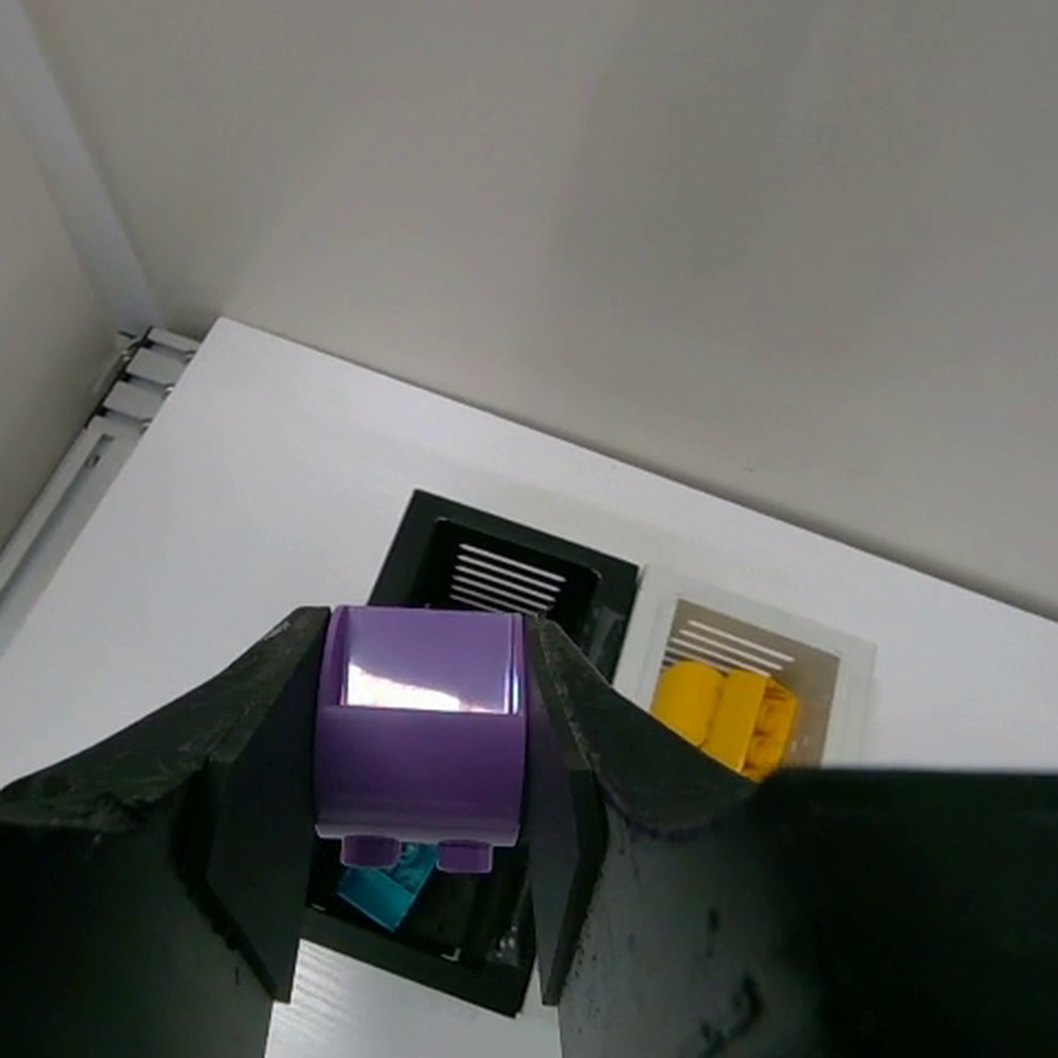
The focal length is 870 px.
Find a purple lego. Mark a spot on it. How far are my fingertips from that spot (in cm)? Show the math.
Where the fingertips would meet: pixel (423, 633), depth ≈ 14.9 cm
Purple lego: pixel (422, 704), depth ≈ 13.4 cm
Forward = object depth − fingertip depth = 13.4 − 14.9 = -1.5 cm
Right of the fingertips ≈ 0.0 cm
Down from the fingertips ≈ 0.9 cm
Straight-line distance = √(forward² + right² + down²) = √((-1.5)² + 0.0² + 0.9²) = 1.7 cm
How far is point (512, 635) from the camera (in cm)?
14.3
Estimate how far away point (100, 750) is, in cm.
8.6
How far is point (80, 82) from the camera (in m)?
0.442
